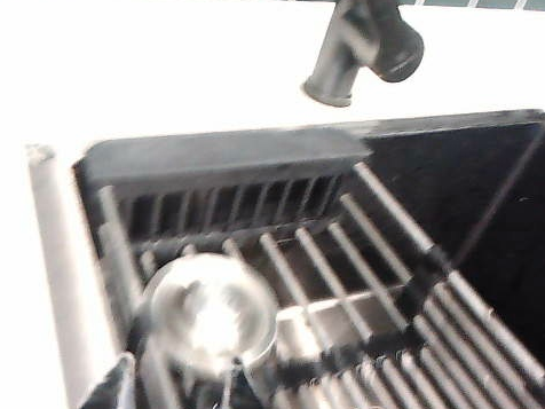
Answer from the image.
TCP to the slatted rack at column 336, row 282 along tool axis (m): 0.23
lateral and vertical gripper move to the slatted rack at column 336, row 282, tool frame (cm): right: 8, then down: 18
